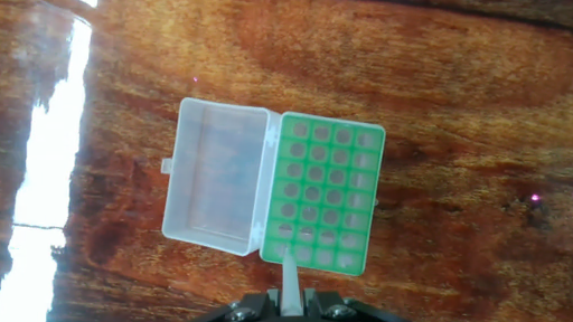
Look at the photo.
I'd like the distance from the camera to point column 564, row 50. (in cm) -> ~53.3 centimeters
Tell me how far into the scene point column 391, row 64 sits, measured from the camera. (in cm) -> ~53.6 centimeters
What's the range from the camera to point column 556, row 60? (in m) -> ~0.533 meters
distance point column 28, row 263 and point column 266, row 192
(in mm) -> ~301 millimeters
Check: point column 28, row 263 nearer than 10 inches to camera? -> No
